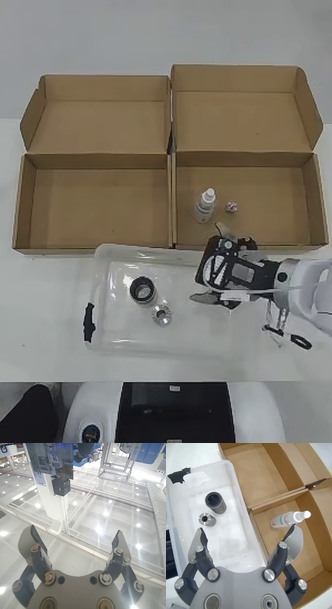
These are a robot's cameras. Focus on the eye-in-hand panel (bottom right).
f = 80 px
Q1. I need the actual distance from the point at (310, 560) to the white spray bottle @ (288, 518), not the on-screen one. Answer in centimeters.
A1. 22.7

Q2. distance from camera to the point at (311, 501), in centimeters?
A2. 24.7

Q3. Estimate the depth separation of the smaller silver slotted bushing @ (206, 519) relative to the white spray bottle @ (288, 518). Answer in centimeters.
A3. 4.0

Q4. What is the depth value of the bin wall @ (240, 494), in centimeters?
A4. 18.7

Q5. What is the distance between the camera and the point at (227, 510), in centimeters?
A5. 27.7

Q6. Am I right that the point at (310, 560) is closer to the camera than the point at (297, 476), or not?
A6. No.

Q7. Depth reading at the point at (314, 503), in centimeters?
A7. 24.2

